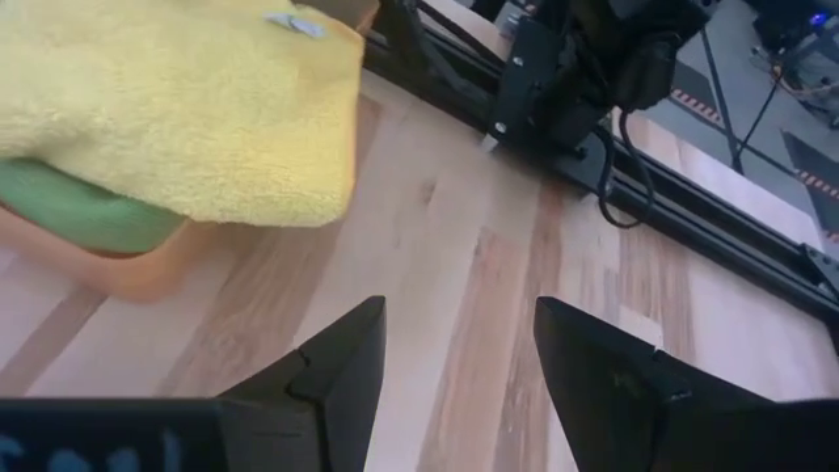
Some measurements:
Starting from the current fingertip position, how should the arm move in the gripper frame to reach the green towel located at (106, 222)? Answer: 135 mm to the left, 3 mm up and 63 mm forward, gripper frame.
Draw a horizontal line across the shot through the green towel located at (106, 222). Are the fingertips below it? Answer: Yes.
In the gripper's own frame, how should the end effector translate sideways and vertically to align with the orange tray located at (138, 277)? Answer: The sideways and vertical offset from the gripper's axis to the orange tray located at (138, 277) is 142 mm to the left and 30 mm down.
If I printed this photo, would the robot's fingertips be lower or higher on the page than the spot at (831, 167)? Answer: In the photo, the robot's fingertips appear lower than the spot at (831, 167).
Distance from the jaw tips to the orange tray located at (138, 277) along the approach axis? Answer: 81 mm more.
